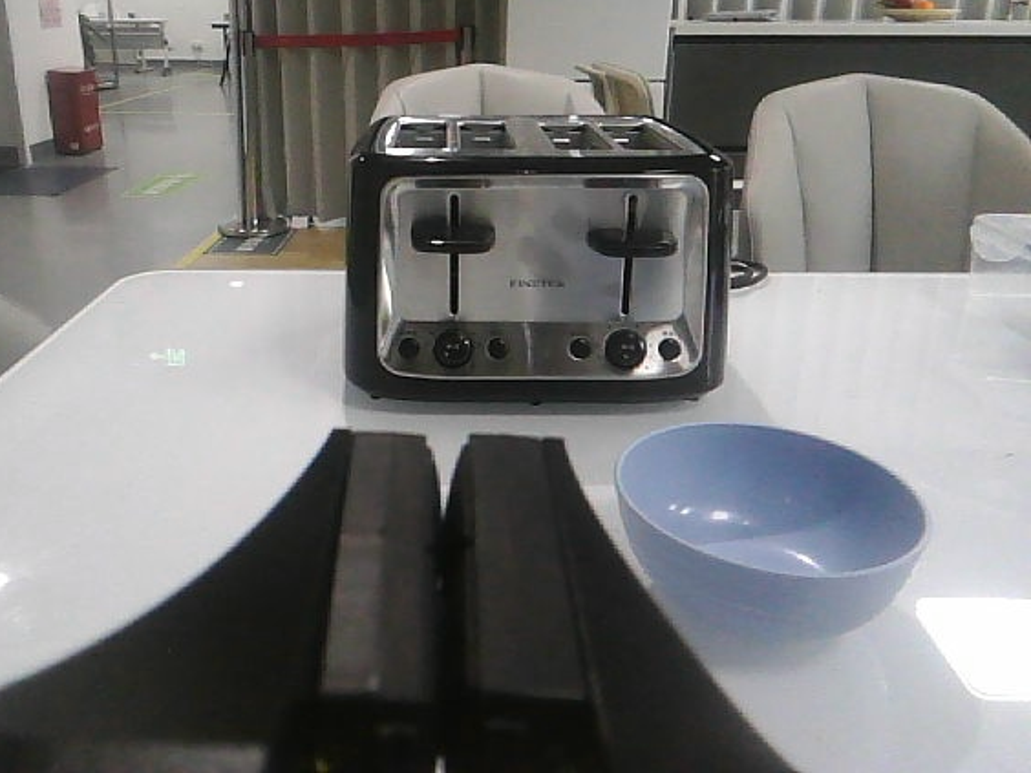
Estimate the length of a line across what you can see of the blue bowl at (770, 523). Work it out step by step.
Real size: about 12.9 cm
Edge pixels: (616, 479), (912, 566)
Apparent size = sqrt((912 - 616)^2 + (566 - 479)^2) = 309 px
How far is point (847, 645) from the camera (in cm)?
39.8
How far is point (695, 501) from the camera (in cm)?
46.8
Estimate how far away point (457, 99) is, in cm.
160.8
